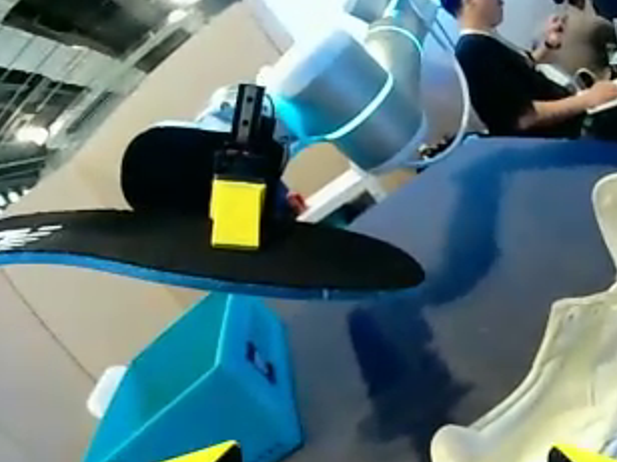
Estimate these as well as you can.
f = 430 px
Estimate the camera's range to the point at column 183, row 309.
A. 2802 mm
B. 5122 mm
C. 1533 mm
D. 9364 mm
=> A
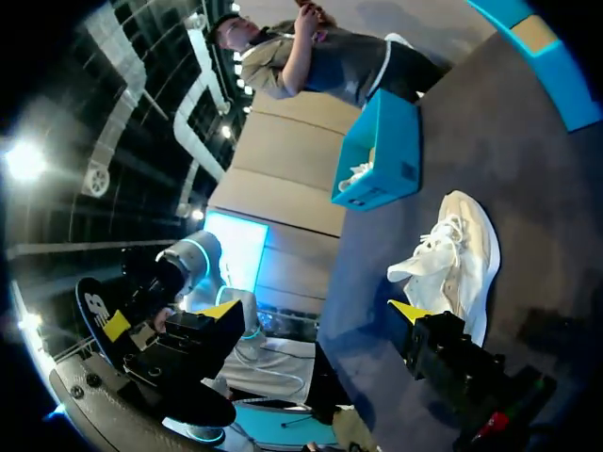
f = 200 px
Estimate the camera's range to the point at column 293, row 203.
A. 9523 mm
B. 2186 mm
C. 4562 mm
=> B
